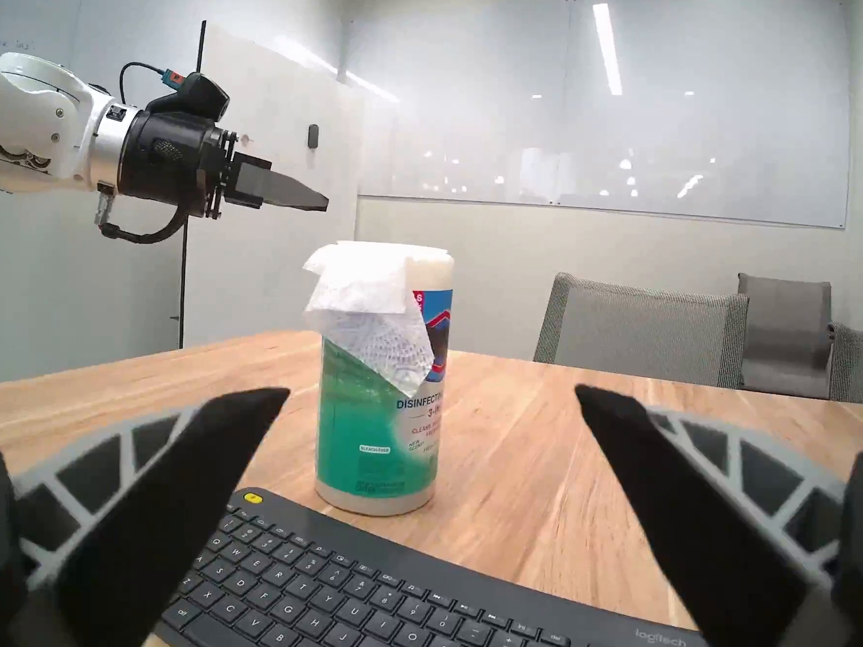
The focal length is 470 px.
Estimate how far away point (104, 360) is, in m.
1.840
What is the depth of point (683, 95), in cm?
237.8
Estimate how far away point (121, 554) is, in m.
0.061
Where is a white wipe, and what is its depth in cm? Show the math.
Location: (363, 309)
Edge pixels: (345, 241), (378, 373)
Size in pixels = sqrt((378 - 345)^2 + (373 - 241)^2) = 136 px
Real size ≈ 10.5 cm
Distance from the camera = focal length * real size / size in pixels = 470 * 10.5 / 136 = 36.3 cm
